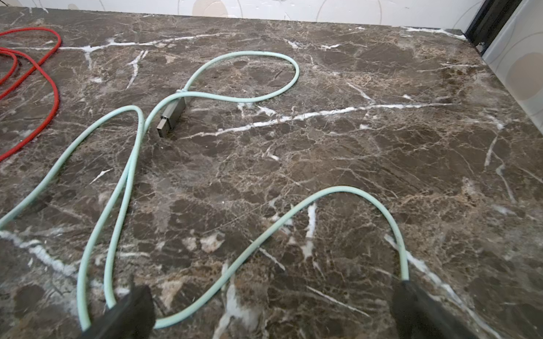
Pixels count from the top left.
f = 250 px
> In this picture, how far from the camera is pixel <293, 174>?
20.6 cm
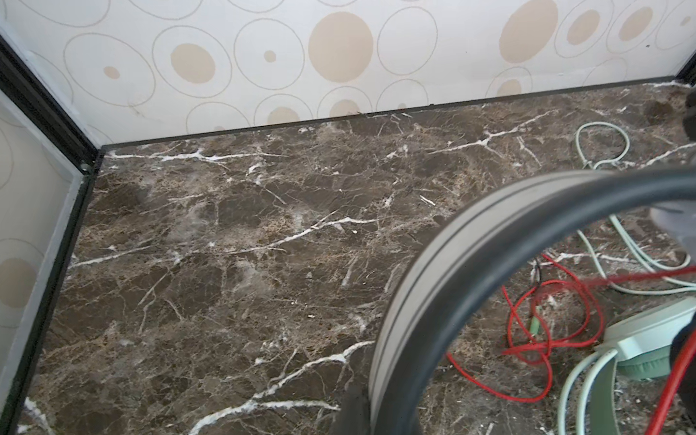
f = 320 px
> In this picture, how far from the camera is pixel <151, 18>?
45.7 cm
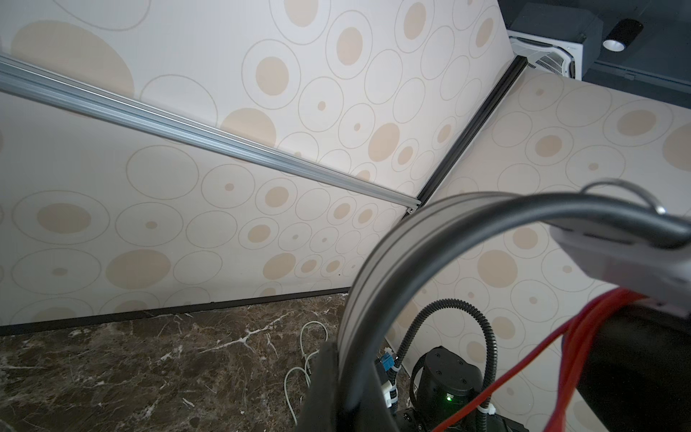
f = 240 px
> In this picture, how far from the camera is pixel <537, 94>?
71.3 cm
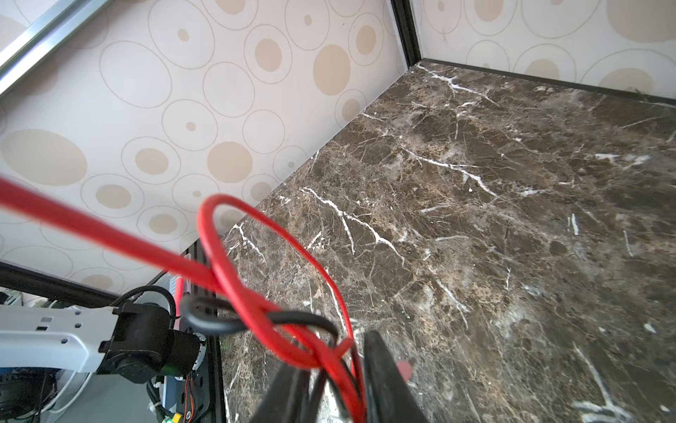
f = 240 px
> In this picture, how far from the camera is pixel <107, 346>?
31.1 cm
